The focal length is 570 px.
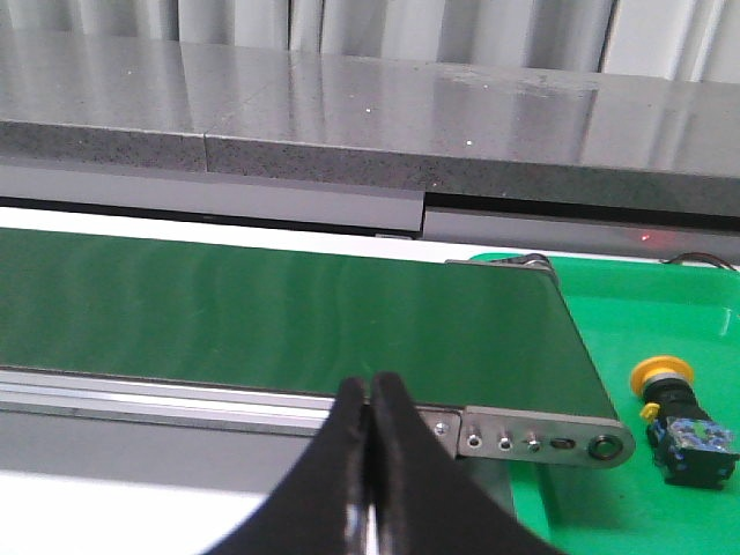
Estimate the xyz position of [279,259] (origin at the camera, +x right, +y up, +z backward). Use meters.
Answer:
(-0.060, 0.003, -0.392)

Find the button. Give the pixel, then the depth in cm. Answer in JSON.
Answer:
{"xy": [683, 420], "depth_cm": 32.8}

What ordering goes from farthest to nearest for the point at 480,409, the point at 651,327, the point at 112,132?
the point at 112,132, the point at 651,327, the point at 480,409

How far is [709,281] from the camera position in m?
0.491

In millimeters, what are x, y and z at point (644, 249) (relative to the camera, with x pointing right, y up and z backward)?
(281, 15, -580)

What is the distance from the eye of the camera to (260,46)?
3.540ft

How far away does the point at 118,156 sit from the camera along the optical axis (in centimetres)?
56.4

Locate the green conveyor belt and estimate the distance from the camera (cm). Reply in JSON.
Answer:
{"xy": [288, 312], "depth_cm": 33.5}

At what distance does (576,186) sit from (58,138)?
0.502m

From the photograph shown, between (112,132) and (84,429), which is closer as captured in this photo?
(84,429)

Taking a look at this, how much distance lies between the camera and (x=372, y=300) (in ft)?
1.156

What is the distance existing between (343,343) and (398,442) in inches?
8.92

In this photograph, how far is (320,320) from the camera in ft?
1.079

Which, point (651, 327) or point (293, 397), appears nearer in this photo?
point (293, 397)

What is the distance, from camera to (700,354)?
1.451ft

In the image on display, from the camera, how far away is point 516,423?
26.6cm

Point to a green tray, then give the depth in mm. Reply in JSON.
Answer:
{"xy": [648, 300], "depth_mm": 496}

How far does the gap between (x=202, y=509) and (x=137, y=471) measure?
42 millimetres

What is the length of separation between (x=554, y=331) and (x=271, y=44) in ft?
2.995

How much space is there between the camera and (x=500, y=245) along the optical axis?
594mm
